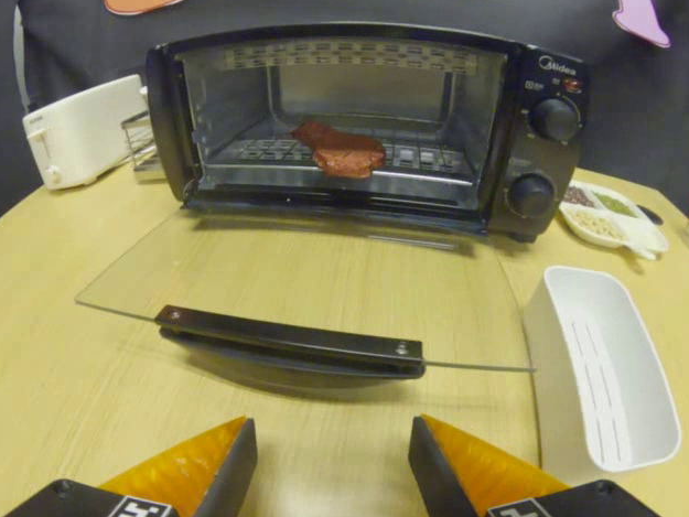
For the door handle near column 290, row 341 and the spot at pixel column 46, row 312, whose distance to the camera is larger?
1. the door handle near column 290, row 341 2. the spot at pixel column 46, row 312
2
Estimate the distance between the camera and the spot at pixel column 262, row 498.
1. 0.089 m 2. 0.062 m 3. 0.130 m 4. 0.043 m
3
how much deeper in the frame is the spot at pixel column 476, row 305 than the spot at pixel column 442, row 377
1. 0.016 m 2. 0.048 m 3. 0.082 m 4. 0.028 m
2
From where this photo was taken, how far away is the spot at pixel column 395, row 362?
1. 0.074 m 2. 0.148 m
2
